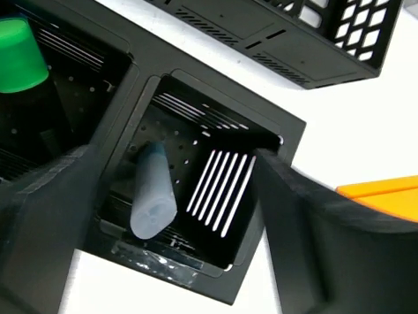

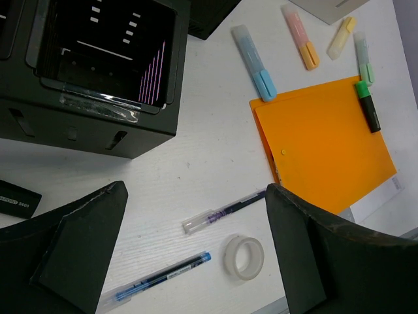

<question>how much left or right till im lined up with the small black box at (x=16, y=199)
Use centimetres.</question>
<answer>16.0 centimeters to the left.</answer>
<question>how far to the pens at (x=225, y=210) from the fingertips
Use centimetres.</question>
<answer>18.7 centimeters.</answer>
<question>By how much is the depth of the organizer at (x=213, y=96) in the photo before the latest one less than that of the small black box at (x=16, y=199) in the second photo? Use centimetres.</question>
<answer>4.4 centimeters.</answer>
